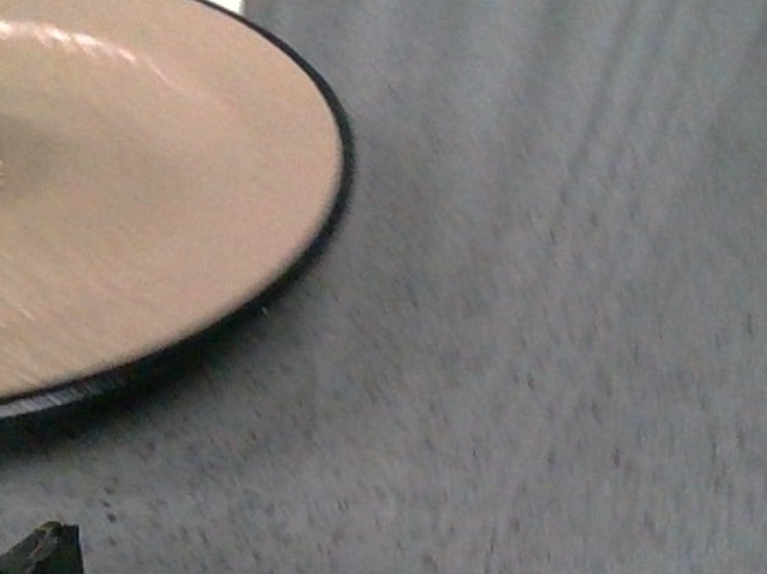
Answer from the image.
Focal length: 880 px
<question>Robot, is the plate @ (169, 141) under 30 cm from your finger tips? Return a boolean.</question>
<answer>true</answer>
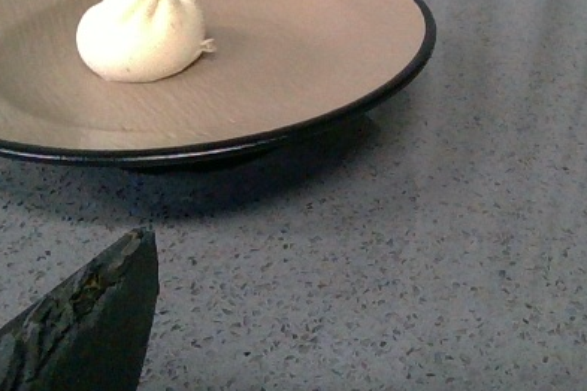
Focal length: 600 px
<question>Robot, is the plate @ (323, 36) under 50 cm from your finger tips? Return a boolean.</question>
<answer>true</answer>
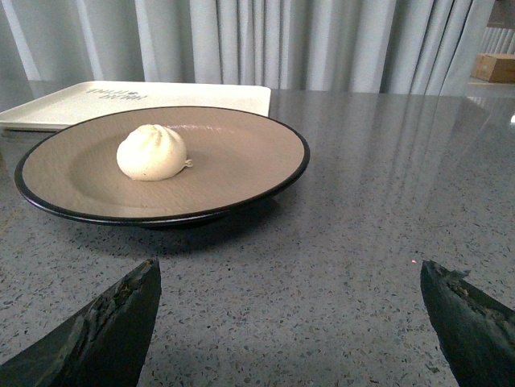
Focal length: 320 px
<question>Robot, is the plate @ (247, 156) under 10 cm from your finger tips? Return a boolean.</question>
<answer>false</answer>
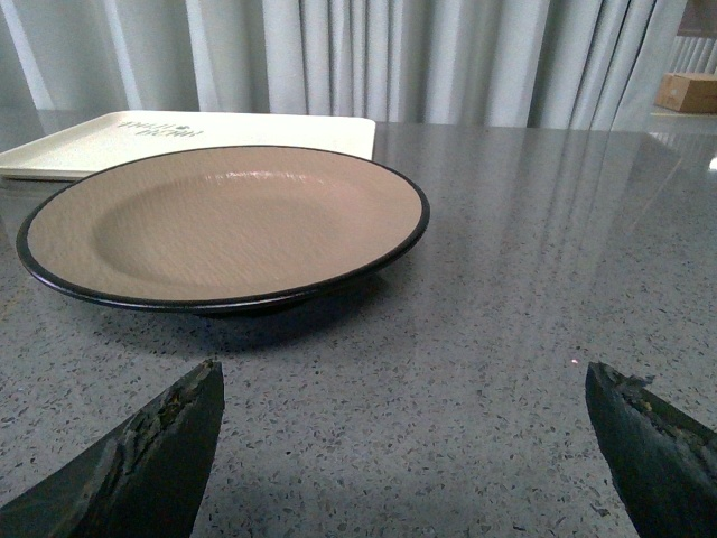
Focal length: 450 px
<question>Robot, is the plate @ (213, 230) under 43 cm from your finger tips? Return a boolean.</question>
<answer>true</answer>
